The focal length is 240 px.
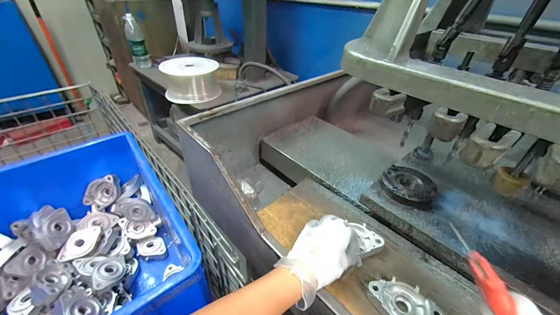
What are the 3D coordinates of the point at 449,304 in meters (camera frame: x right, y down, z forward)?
(0.260, 0.226, 0.374)

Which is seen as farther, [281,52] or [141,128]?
[141,128]

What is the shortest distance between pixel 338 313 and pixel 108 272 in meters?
0.527

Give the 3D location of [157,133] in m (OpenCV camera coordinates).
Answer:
(-1.080, -0.207, 2.153)

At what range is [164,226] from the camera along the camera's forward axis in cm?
74.7

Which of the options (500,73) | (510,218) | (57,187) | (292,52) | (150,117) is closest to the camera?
(500,73)

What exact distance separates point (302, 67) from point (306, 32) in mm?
220

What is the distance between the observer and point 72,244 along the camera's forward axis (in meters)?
0.610

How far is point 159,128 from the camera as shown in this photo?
210.3 centimetres

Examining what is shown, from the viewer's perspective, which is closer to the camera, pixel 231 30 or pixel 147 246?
pixel 147 246

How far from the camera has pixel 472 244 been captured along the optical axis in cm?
42.6

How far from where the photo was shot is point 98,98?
924mm

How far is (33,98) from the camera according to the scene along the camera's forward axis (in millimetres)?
840

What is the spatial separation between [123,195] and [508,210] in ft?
3.037

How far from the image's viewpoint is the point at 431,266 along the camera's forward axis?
1.388 feet

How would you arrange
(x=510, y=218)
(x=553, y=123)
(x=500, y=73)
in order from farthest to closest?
(x=510, y=218) → (x=500, y=73) → (x=553, y=123)

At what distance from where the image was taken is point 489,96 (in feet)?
0.814

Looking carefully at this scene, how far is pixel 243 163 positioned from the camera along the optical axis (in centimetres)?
81.1

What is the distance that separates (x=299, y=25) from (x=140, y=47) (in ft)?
3.560

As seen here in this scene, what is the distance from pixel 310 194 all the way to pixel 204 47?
1.537 m

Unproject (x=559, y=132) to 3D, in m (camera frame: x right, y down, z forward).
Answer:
(0.254, -0.023, 0.222)

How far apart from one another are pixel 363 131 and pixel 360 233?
0.719 m
